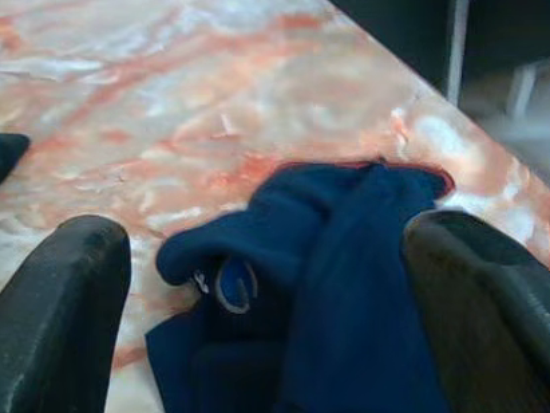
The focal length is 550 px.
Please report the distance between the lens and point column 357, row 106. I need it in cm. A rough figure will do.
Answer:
around 41 centimeters
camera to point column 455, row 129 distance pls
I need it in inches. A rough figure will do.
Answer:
around 15 inches
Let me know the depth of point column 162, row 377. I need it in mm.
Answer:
around 234 millimeters
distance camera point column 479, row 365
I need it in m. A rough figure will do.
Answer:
around 0.08 meters
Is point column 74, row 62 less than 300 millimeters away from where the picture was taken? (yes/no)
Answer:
no
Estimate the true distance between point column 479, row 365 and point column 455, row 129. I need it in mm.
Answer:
around 330 millimeters
